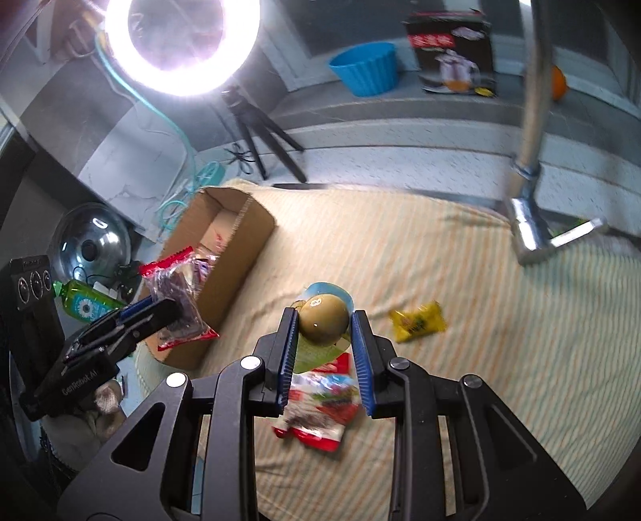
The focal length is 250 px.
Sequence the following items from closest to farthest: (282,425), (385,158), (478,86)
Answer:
1. (282,425)
2. (478,86)
3. (385,158)

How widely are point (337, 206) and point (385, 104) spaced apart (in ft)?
0.604

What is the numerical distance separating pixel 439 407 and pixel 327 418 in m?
0.174

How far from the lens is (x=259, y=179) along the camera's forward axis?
494 millimetres

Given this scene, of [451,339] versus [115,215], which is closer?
[451,339]

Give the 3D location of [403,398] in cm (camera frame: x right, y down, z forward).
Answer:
(2.5, 4.6, 6.4)

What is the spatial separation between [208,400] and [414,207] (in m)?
0.271

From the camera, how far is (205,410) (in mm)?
62

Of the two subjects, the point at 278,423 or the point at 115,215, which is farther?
the point at 115,215

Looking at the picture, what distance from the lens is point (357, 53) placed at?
0.326m

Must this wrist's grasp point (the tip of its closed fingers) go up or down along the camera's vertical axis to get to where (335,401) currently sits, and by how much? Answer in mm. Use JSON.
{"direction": "down", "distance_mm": 95}

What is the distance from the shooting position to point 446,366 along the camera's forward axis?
7.04 inches

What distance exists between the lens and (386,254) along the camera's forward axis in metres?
0.256

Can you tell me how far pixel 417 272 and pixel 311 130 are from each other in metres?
0.333

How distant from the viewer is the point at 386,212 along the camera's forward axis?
28.4 cm

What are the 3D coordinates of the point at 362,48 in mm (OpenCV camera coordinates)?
(70, -358, 317)

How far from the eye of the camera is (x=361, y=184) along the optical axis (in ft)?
1.207

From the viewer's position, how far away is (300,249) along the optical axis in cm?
31.0

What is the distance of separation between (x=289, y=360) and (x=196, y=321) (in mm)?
110

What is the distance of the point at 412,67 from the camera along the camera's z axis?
0.324 m

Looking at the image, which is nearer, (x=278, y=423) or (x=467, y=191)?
(x=278, y=423)

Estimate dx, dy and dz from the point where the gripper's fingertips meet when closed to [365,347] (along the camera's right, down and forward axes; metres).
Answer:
(0.015, 0.000, -0.040)

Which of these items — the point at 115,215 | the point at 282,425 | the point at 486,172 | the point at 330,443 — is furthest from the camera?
the point at 115,215

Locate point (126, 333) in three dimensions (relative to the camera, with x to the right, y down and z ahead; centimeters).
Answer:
(-13.0, 5.3, 11.9)

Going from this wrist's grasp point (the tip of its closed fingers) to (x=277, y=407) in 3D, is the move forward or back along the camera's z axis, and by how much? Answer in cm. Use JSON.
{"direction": "back", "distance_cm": 6.5}

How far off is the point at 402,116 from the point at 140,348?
2.123 feet

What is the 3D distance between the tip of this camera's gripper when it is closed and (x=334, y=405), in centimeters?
11.7
